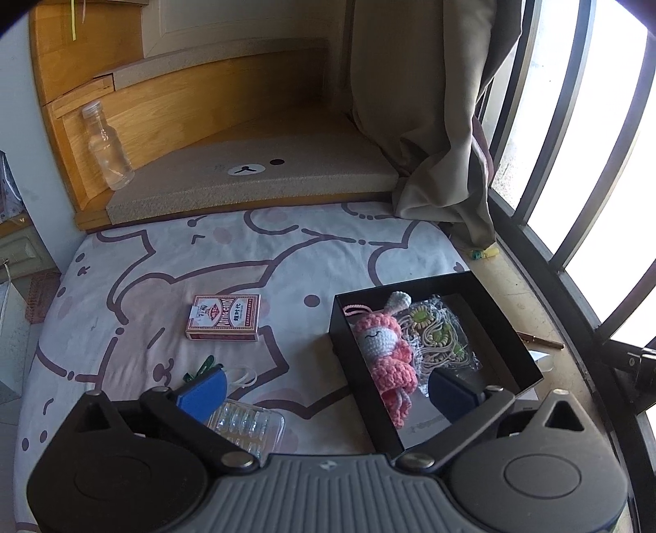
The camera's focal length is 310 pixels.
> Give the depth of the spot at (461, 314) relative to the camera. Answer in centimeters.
38.1 centimetres
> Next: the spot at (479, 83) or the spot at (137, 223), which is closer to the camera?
The spot at (479, 83)
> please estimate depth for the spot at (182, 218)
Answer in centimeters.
49.9 centimetres
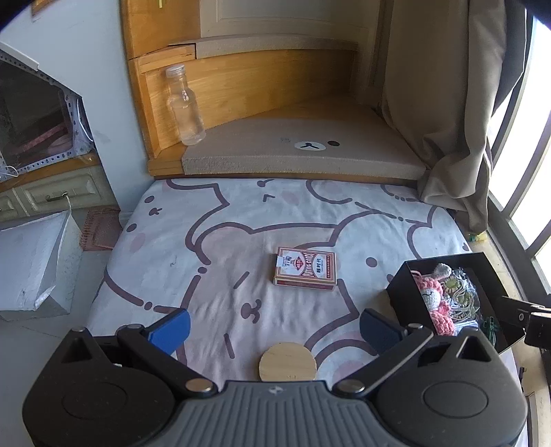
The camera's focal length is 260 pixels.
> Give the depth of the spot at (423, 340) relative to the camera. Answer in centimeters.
7.8 centimetres
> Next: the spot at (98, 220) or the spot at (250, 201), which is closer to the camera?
The spot at (250, 201)
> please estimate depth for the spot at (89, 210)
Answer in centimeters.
63.1 centimetres
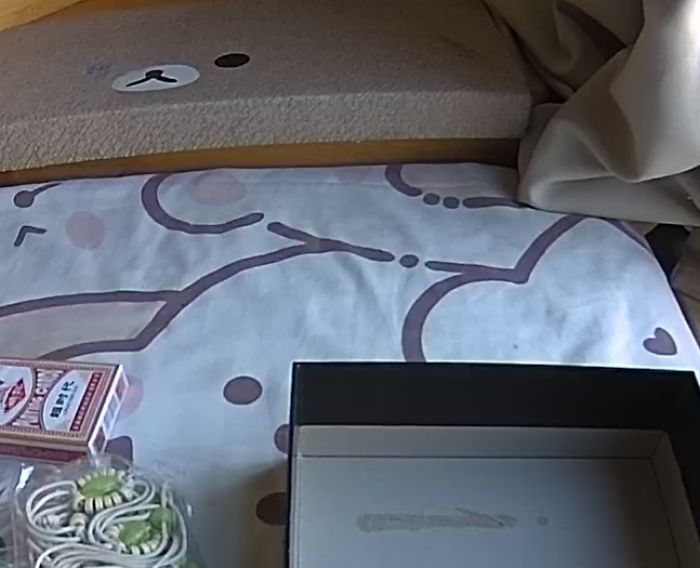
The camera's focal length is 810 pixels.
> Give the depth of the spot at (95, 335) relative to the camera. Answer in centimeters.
47.3 centimetres
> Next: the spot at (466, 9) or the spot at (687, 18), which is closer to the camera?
The spot at (687, 18)
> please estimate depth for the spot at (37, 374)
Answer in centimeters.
42.5 centimetres
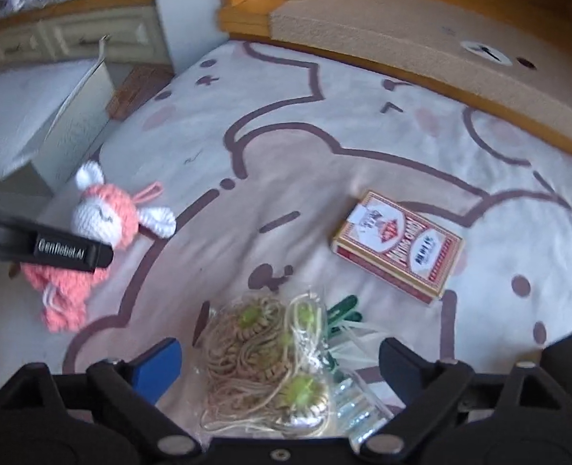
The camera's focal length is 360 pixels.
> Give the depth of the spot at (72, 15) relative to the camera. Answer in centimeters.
58.7 centimetres
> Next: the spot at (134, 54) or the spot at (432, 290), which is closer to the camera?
The spot at (432, 290)
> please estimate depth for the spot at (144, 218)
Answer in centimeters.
26.6 centimetres
